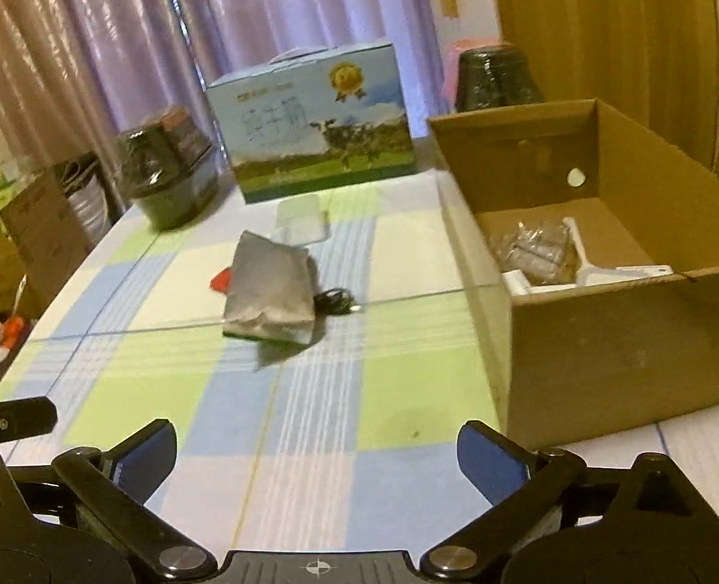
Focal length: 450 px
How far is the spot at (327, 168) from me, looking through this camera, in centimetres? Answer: 66.7
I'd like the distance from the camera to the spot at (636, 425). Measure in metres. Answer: 0.270
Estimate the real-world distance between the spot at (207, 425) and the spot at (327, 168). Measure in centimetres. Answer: 43.3
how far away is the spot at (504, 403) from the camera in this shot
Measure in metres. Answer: 0.267
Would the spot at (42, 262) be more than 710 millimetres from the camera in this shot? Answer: yes
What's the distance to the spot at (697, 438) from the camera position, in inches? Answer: 9.8
